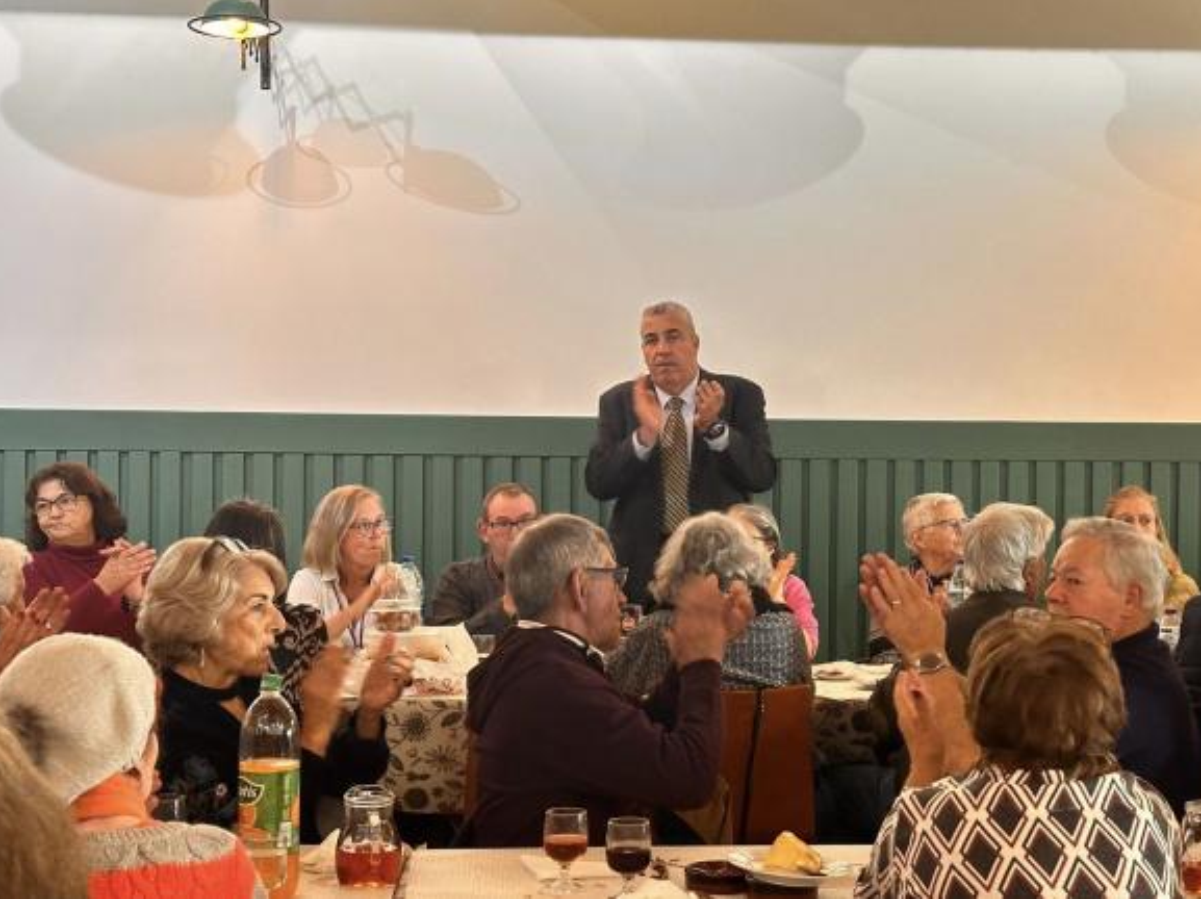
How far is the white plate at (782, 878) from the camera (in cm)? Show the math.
Edge pixels: (727, 859), (857, 875)
Actual size: about 21.6 cm
Apparent size = sqrt((857 - 727)^2 + (875 - 859)^2) = 131 px
Focal length: about 1960 px
Depth = focal length * actual size / apparent size = 1960 * 21.6 / 131 = 323.2 cm
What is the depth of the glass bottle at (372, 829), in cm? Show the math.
Edge pixels: (369, 784), (368, 887)
Actual size: about 16.6 cm
Apparent size = sqrt((369 - 368)^2 + (887 - 784)^2) = 103 px
Depth = focal length * actual size / apparent size = 1960 * 16.6 / 103 = 315.9 cm
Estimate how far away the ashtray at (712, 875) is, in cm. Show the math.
Edge pixels: (684, 879), (746, 877)
Actual size: about 10.1 cm
Apparent size = sqrt((746 - 684)^2 + (879 - 877)^2) = 62 px
Depth = focal length * actual size / apparent size = 1960 * 10.1 / 62 = 319.3 cm
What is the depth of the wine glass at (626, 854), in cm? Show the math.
Edge pixels: (628, 816), (628, 891)
Actual size: about 12.0 cm
Apparent size = 891 - 816 = 75 px
Depth = focal length * actual size / apparent size = 1960 * 12.0 / 75 = 313.6 cm
